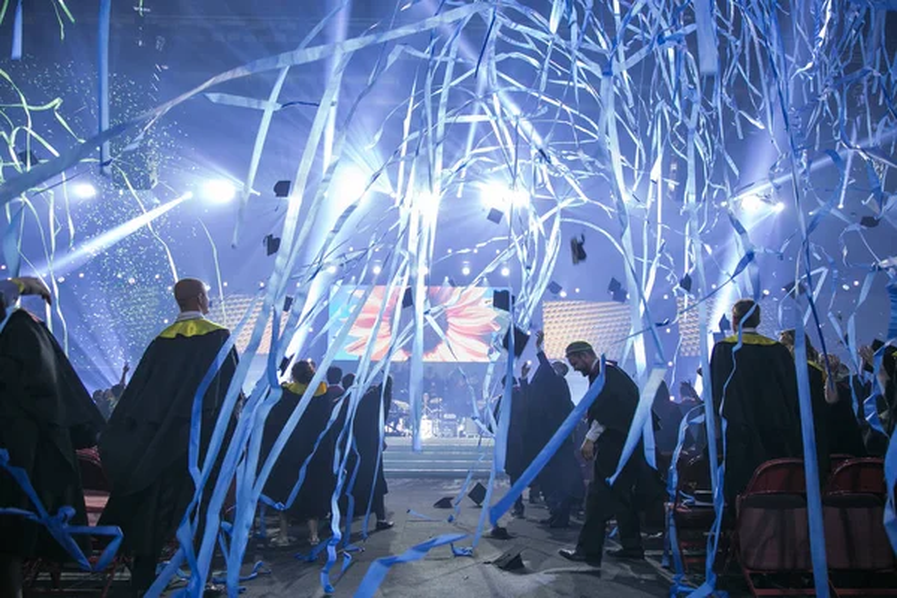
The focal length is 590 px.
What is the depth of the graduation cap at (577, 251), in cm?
305.1
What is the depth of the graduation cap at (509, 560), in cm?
402.7
